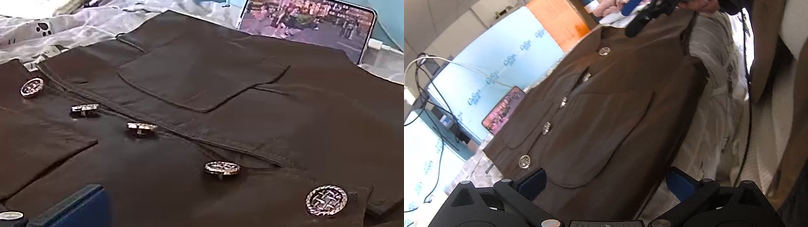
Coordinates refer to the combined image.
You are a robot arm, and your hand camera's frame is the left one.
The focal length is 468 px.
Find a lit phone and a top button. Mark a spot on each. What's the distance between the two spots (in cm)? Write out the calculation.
Lit phone: pixel (308, 25), depth: about 54.4 cm
Top button: pixel (326, 201), depth: about 22.9 cm
Offset across the image: about 12.6 cm
Depth offset = 54.4 - 22.9 = 31.5 cm
Straight-line distance = sqrt(offset across the image^2 + depth offset^2) = sqrt(12.6^2 + 31.5^2) = 33.9 cm
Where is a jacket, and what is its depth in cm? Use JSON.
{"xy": [211, 149], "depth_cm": 27.6}
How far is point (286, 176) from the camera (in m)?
0.252
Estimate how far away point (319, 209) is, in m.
0.222
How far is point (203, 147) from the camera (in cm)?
27.9
